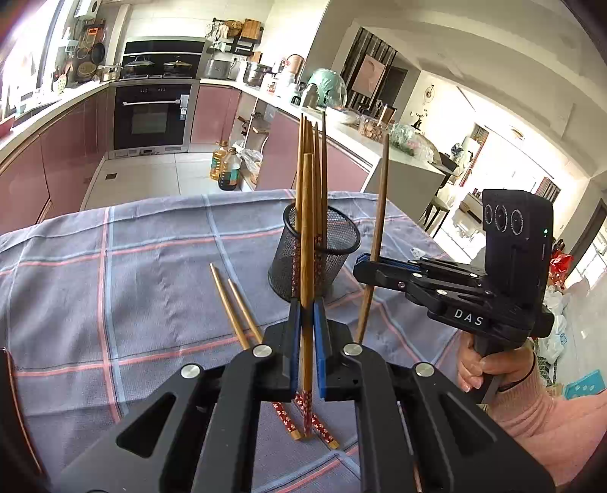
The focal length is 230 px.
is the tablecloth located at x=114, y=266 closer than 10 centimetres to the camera No
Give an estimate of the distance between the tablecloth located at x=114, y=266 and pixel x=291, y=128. 111.0 centimetres
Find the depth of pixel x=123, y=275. 21.1 centimetres
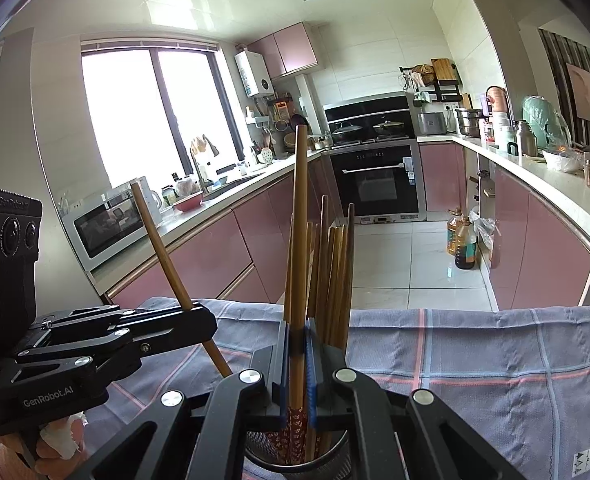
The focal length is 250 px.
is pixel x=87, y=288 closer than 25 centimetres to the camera No
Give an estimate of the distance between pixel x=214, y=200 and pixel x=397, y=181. 162.1 centimetres
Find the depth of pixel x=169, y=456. 3.8 centimetres
